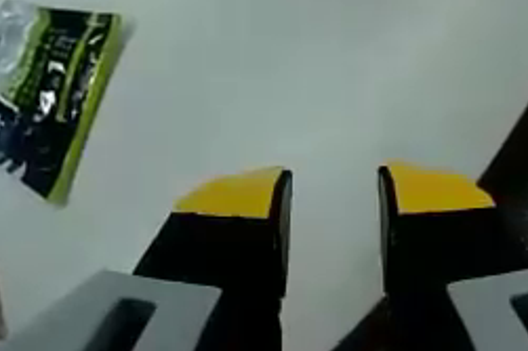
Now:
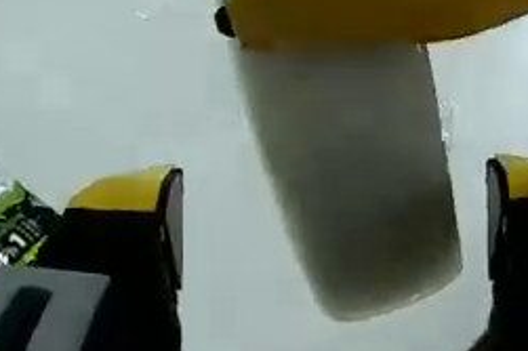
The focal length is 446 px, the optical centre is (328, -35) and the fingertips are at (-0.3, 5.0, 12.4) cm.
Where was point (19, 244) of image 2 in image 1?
[59, 70]
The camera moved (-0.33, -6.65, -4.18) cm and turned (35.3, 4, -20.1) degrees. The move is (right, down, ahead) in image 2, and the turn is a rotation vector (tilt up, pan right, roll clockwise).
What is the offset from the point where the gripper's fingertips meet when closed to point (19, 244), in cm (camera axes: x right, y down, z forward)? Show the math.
Same point in image 1: (59, 70)
Lens distortion: too large to triangulate
Depth by eye: about 19.8 cm
Right of the camera: about -20.6 cm
Down from the camera: about 18.6 cm
From the fingertips = (right, down, depth) - fingertips = (-20.6, 18.6, 19.8) - (-0.3, 5.0, 12.4) = (-20.3, 13.6, 7.4) cm
Between the fingers? no
